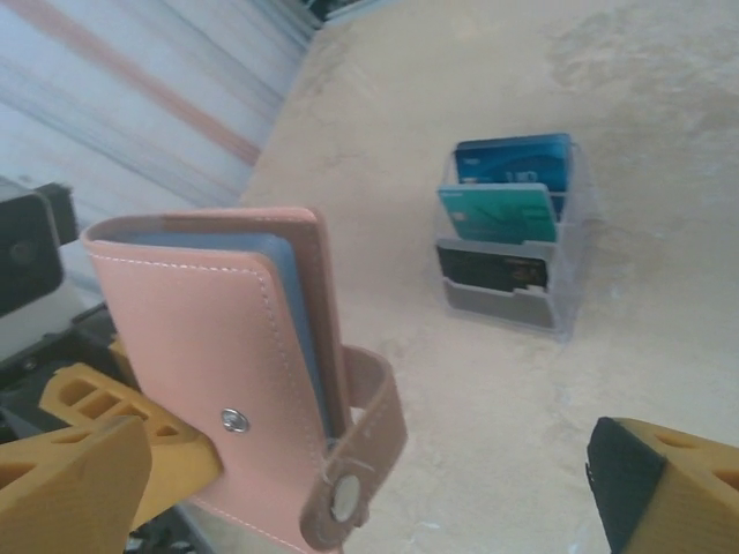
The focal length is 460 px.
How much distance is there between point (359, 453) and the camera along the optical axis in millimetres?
109

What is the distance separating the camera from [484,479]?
31.4 centimetres

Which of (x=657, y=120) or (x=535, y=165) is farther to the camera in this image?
(x=657, y=120)

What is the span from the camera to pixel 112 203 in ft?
2.136

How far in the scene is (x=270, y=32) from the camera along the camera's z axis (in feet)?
2.514

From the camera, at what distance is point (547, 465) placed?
29.1cm

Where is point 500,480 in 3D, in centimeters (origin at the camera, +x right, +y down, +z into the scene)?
(9.1, 14.0, 30.6)

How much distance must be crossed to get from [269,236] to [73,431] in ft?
0.186

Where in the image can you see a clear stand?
(499,304)

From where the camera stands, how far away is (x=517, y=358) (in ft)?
1.085

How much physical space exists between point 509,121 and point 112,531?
1.390 feet

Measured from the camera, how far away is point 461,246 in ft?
1.095

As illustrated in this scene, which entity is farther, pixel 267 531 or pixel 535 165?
pixel 535 165

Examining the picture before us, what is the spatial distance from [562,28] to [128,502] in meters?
0.486

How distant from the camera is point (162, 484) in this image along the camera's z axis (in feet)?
0.455

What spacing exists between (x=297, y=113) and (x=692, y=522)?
2.322 feet

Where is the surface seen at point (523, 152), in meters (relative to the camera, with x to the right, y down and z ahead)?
(0.107, -0.083, 0.310)

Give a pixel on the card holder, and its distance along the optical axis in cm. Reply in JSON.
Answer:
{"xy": [219, 346], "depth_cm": 11.4}

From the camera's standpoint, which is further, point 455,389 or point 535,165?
point 455,389
